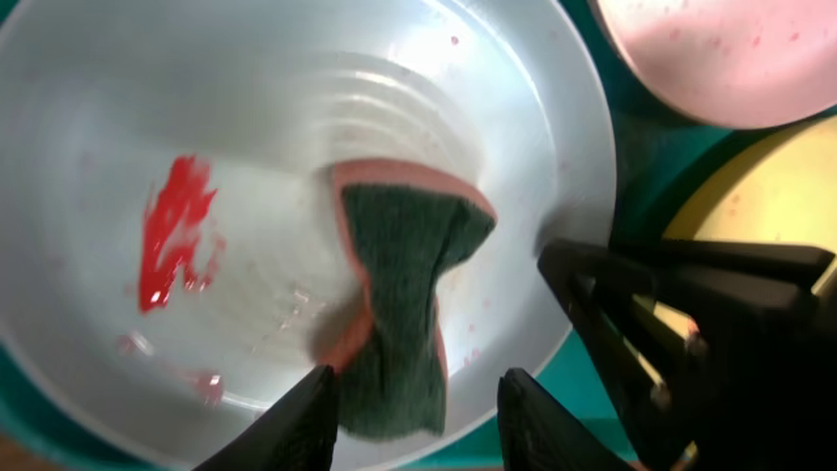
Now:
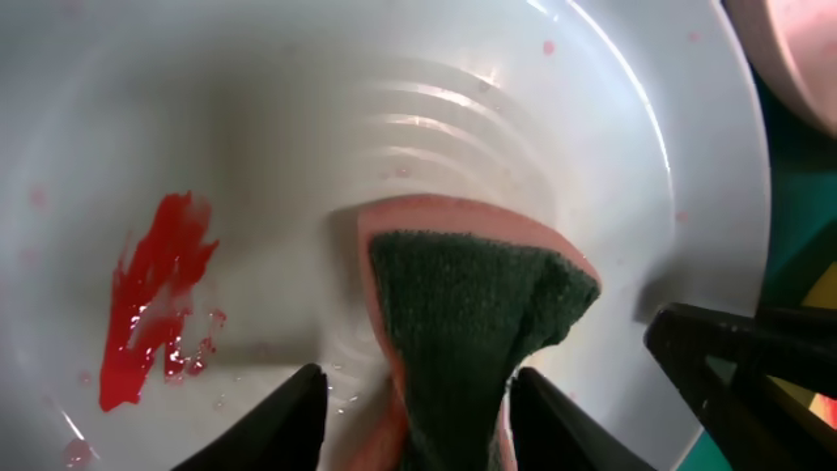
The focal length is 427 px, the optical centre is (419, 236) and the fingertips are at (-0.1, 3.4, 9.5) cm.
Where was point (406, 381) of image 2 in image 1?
[369, 285]
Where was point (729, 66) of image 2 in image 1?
[579, 57]
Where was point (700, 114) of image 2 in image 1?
[566, 91]
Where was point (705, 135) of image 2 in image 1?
[571, 107]
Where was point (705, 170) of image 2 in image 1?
[574, 133]
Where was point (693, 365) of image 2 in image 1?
[563, 279]
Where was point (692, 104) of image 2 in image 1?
[560, 83]
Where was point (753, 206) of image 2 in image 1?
[605, 160]
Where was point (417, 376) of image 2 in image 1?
[376, 280]
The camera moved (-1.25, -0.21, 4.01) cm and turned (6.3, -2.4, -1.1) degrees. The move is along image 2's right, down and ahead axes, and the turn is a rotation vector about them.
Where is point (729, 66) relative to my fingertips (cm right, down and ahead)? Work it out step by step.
Match in image 1: (579, 57)
Lens distortion: small
Corrected for the turn = (579, 57) rotated by (-6.3, 2.4, 1.1) degrees = (596, 111)
Parallax in x = 596 - 729 = -133 px
Pixels from centre = 596 - 419 = 177 px
Depth = (focal length · move right - pixels from centre · move ahead) / parallax = (427 · (-1.25) - 177 · 4.01) / (-133) = (-533.75 - 709.77) / (-133) = -1243.52 / (-133) = 9.3 cm
Right of the camera ≈ 6.9 cm
Down from the camera ≈ -3.8 cm
From the fingertips = (right, down, depth) - fingertips = (6.9, -3.8, 9.3) - (-0.1, 3.4, 9.5) = (7.0, -7.2, -0.2) cm
Would the fingertips close on that exact spot? no
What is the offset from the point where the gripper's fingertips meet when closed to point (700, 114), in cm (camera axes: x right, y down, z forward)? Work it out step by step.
Match in image 1: (566, 91)
Lens distortion: small
Corrected for the turn = (566, 91) rotated by (-6.3, 2.4, 1.1) degrees = (584, 143)
Parallax in x = 584 - 700 = -116 px
Pixels from centre = 584 - 419 = 165 px
Depth = (focal length · move right - pixels from centre · move ahead) / parallax = (427 · (-1.25) - 165 · 4.01) / (-116) = (-533.75 - 661.65) / (-116) = -1195.4 / (-116) = 10.3 cm
Right of the camera = (x - centre x) · depth / focal length = (700 - 419) · 10.3 / 427 = 6.8 cm
Down from the camera = (y - centre y) · depth / focal length = (114 - 236) · 10.3 / 427 = -2.9 cm
From the fingertips = (right, down, depth) - fingertips = (6.8, -2.9, 10.3) - (-0.1, 3.4, 9.5) = (6.9, -6.3, 0.8) cm
Would the fingertips close on that exact spot? no
